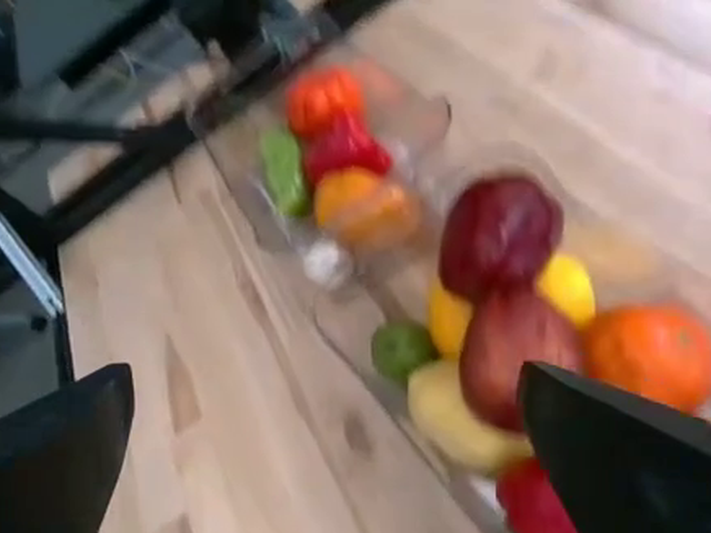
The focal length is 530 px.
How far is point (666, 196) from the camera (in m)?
0.376
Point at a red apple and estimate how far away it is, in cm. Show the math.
Position in the image: (521, 331)
Opposite edges: (467, 404), (553, 310)
Size in pixels = √((553 - 467)² + (404 - 310)²) = 127 px
Real size ≈ 6.4 cm
Distance from the camera = focal length × real size / size in pixels = 530 × 6.4 / 127 = 26.7 cm
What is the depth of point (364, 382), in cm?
41.7
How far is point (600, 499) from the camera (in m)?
0.084
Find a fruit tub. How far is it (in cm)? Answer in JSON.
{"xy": [640, 274], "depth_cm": 36.0}
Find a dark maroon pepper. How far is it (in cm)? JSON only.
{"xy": [346, 147], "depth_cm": 46.3}
